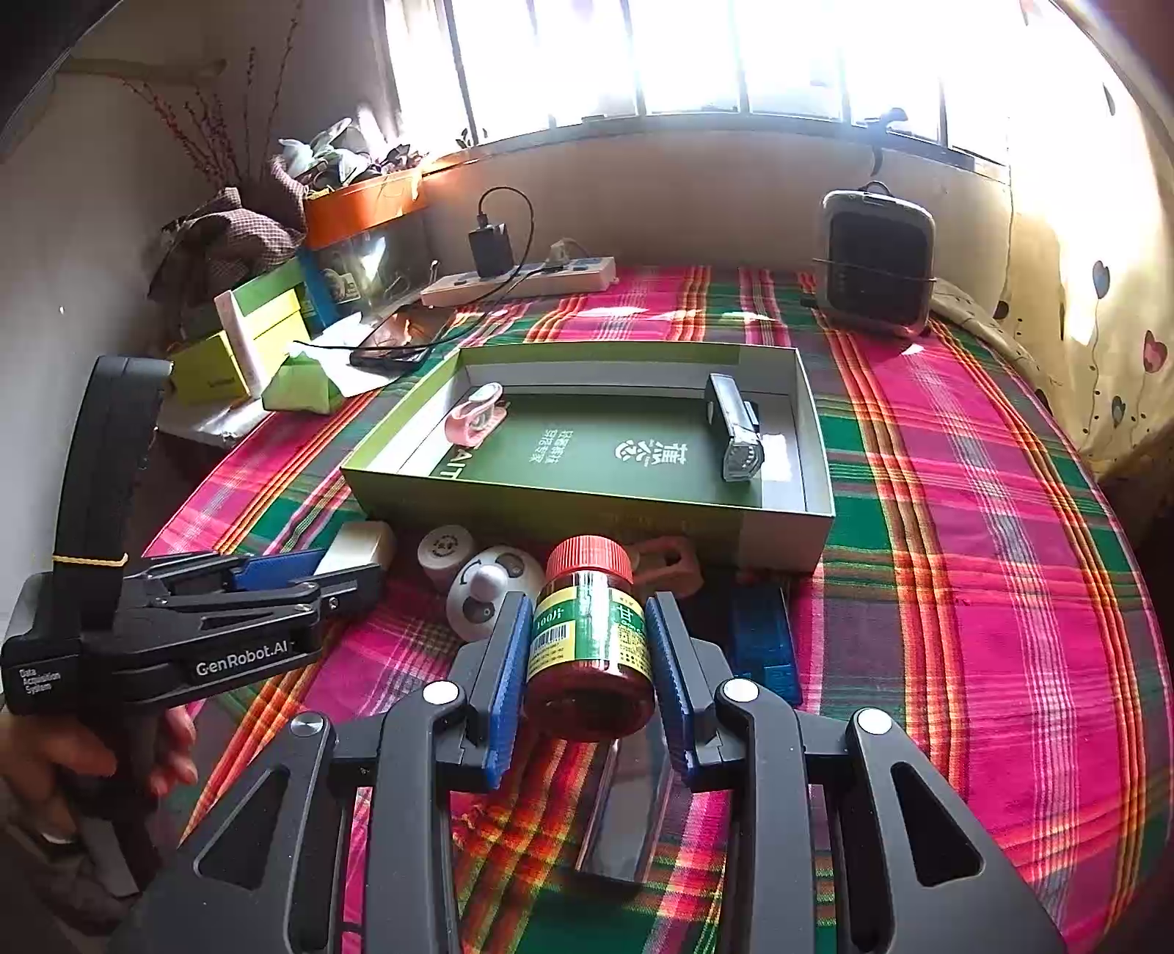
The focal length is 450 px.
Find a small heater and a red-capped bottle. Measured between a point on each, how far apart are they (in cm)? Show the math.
Small heater: at (877, 257), depth ≈ 29.6 cm
Red-capped bottle: at (591, 639), depth ≈ 9.8 cm
Offset across the image ≈ 35.2 cm
Depth offset = 29.6 − 9.8 = 19.8 cm
Straight-line distance = √(offset across the image² + depth offset²) = √(35.2² + 19.8²) = 40.4 cm
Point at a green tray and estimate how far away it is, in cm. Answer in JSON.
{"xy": [588, 507], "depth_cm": 18.2}
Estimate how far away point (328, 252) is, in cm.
55.5
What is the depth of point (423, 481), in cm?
20.2
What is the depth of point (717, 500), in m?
0.214
